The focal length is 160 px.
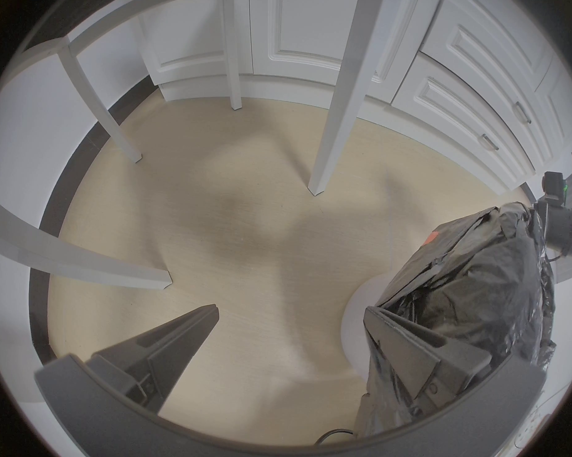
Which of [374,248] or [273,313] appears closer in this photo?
[273,313]

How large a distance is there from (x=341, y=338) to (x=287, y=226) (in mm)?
216

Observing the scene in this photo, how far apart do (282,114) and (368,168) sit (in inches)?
11.11

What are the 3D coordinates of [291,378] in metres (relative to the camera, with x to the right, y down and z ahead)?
(0.008, 0.243, 0.199)

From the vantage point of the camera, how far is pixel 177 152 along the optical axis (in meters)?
0.34

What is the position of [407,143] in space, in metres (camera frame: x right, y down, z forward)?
(0.392, -0.277, 0.402)

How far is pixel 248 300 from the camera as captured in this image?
24.1 cm

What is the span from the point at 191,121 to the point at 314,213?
459 mm

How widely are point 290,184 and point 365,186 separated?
168 millimetres

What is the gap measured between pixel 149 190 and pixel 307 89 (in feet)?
1.64

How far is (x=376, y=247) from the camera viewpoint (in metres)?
0.28

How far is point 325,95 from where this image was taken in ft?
1.25

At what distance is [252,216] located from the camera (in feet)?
0.95

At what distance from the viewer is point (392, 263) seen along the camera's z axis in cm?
27.1

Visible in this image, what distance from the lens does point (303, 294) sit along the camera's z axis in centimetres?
24.8

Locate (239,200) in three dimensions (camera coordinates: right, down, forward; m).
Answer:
(-0.089, -0.054, 0.300)

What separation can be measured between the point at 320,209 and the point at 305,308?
0.18 m

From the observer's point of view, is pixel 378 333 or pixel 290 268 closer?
pixel 378 333

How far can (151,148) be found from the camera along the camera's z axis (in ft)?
1.14

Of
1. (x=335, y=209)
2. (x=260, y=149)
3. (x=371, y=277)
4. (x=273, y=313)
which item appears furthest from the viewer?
(x=260, y=149)

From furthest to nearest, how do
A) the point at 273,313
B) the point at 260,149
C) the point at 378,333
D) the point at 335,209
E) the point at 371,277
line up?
the point at 260,149 → the point at 335,209 → the point at 371,277 → the point at 273,313 → the point at 378,333

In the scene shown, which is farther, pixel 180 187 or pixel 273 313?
pixel 180 187

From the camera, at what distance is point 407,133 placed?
0.40m
